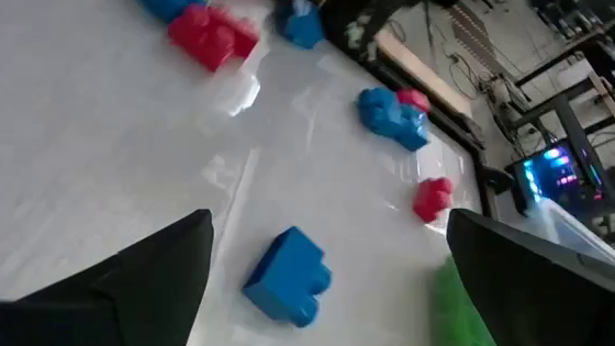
The estimated width of the red block at (433, 197) is 6.5 cm.
Of the two, the red block at (433, 197) and the blue block at (291, 277), the farther is the red block.
